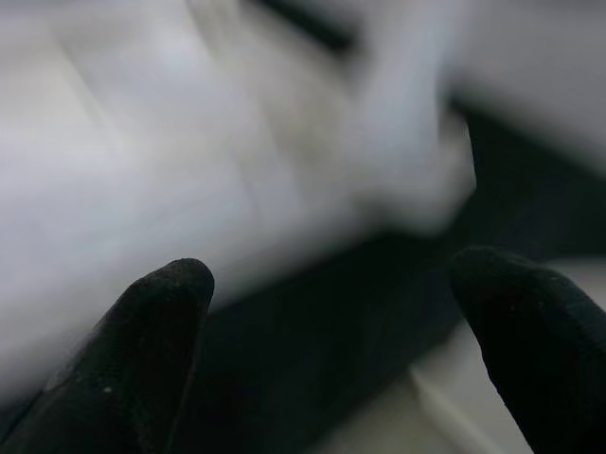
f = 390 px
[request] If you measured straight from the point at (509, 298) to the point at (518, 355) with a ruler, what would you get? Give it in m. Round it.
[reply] Approximately 0.01 metres.
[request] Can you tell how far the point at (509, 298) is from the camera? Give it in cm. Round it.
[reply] Approximately 8 centimetres.
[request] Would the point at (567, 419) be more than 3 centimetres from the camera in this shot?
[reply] Yes.
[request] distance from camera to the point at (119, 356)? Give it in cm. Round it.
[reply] Approximately 6 centimetres.
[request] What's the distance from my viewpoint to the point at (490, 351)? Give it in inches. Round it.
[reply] Approximately 3 inches.
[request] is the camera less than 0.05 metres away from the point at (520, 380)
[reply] No.
